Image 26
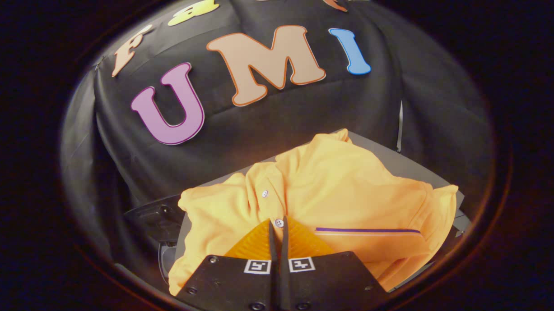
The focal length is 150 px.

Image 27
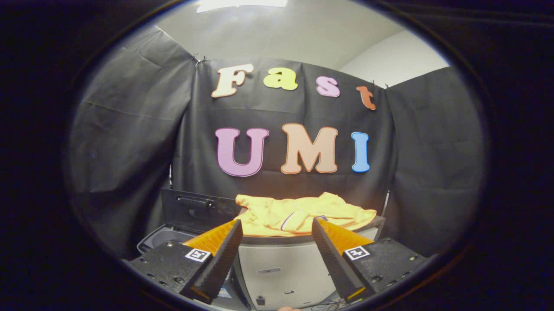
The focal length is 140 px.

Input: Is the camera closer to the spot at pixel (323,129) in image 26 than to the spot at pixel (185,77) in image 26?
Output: No
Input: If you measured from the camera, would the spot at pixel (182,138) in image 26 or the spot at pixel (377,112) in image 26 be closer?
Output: The spot at pixel (182,138) in image 26
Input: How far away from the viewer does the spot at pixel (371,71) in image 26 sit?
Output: 47.9 cm
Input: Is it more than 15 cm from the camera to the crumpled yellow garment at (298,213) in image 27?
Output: Yes
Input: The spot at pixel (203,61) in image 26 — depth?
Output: 33.9 cm
